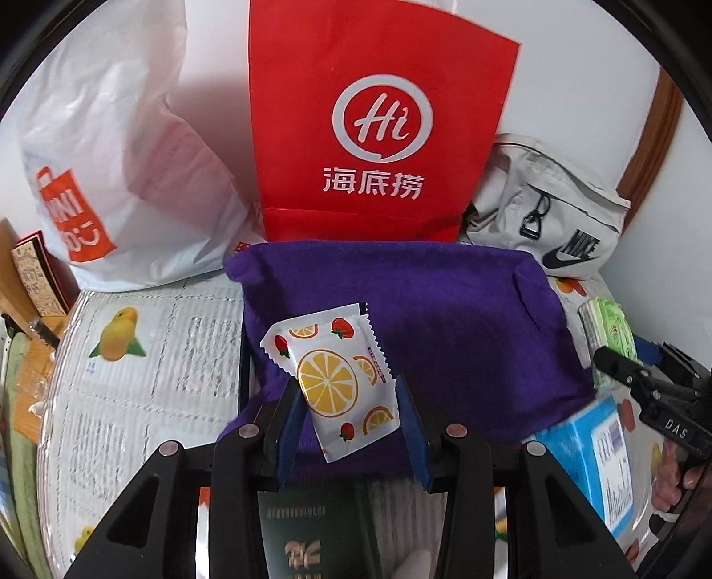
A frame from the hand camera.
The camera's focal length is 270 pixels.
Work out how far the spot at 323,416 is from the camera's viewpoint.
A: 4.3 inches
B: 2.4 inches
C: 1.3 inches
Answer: A
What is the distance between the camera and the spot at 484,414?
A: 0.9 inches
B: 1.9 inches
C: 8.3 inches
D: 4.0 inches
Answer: C
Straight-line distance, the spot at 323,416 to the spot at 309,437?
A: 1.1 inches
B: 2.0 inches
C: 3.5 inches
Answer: C
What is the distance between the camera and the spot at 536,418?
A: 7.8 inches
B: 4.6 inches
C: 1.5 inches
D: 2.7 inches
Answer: A
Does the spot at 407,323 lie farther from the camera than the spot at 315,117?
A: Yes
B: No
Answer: A
